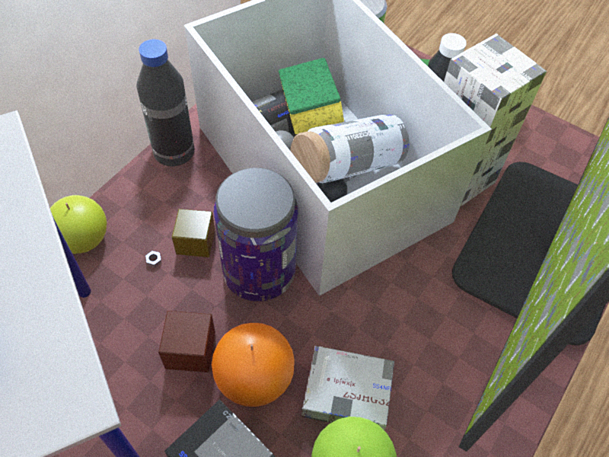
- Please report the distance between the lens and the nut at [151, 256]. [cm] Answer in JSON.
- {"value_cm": 75.1}
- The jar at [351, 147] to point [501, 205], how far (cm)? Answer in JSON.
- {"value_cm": 22.1}
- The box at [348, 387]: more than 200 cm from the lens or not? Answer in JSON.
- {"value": false}
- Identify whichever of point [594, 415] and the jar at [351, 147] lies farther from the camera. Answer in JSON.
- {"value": "point [594, 415]"}
